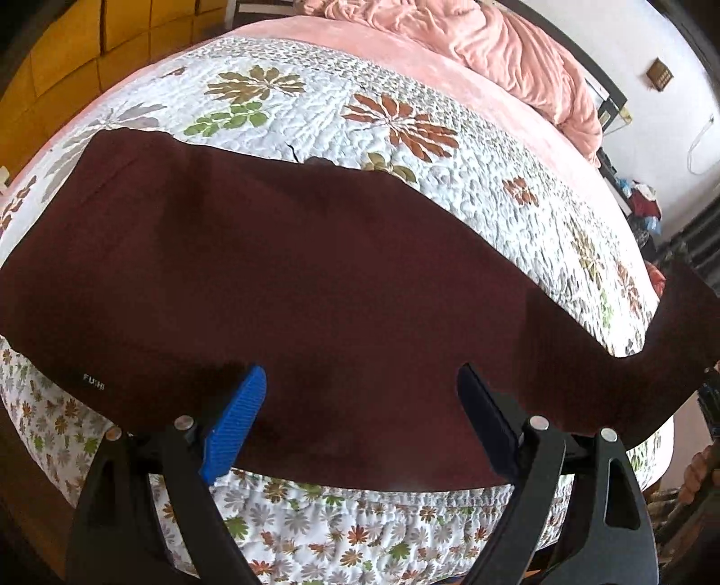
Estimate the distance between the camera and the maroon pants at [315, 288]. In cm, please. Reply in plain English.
From the lens, the maroon pants at [315, 288] are about 16.4 cm away.
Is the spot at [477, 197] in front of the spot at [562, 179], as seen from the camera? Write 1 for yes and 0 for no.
1
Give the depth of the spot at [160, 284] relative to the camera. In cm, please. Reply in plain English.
The distance from the camera to the spot at [160, 284] is 13.0 cm.
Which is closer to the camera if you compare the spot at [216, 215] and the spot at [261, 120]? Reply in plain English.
Of the spot at [216, 215] and the spot at [261, 120], the lower depth value goes to the spot at [216, 215].
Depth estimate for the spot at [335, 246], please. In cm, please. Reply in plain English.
The photo places the spot at [335, 246] at a depth of 18.0 cm.
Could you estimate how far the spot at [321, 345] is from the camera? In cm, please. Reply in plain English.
Seen from the camera, the spot at [321, 345] lies at a depth of 15.1 cm.
